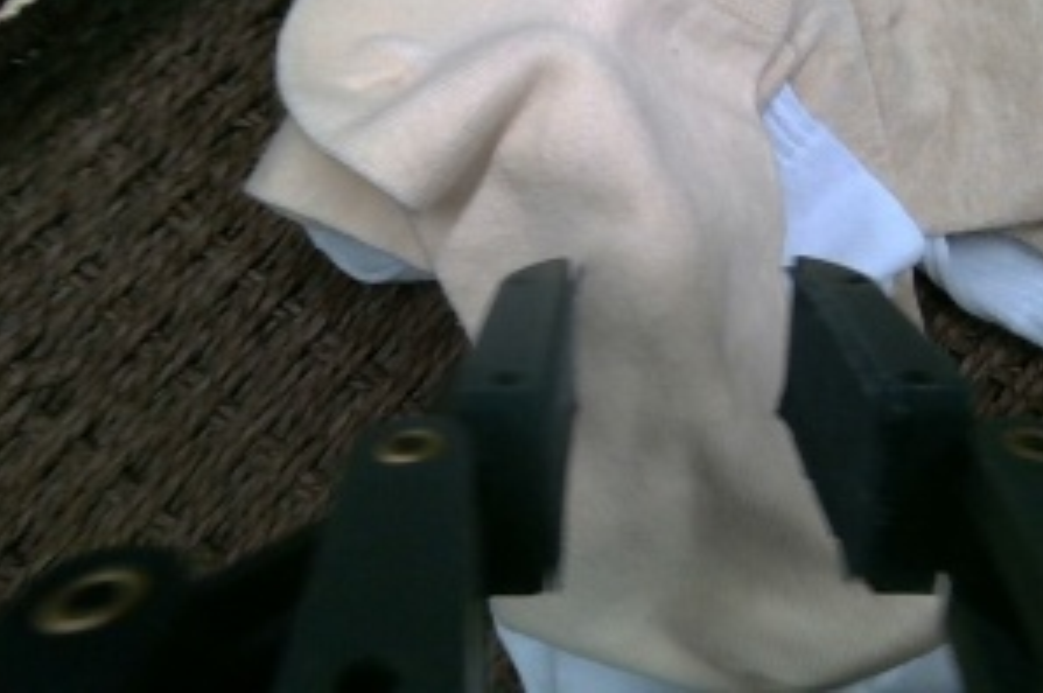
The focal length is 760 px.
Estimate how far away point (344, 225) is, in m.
0.133
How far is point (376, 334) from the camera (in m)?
0.172
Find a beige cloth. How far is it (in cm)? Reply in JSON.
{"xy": [554, 22], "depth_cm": 11.3}
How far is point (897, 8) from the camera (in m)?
0.177
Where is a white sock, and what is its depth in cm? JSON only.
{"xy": [1009, 285], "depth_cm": 17.9}
